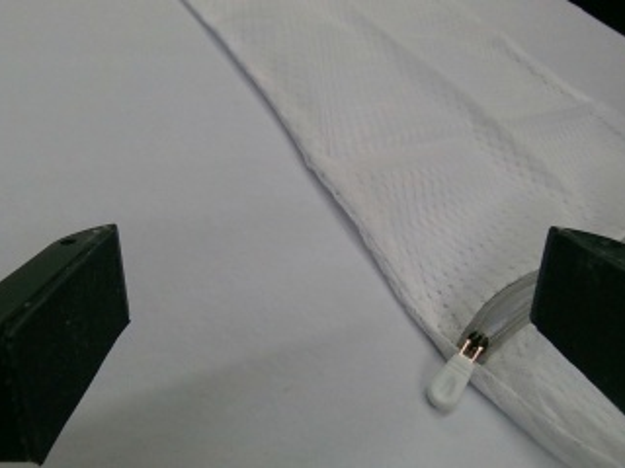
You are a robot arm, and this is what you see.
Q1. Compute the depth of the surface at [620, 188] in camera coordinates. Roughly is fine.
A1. 29 cm.

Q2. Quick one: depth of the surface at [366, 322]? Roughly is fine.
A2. 16 cm.

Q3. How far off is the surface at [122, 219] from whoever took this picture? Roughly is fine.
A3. 16 cm.

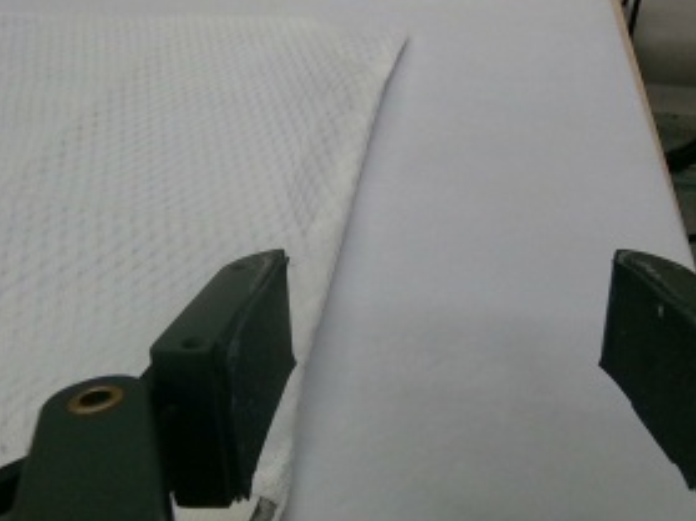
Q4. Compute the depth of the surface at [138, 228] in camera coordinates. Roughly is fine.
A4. 23 cm.

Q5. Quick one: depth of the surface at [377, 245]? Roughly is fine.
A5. 21 cm.

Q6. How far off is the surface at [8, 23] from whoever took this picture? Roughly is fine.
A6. 40 cm.

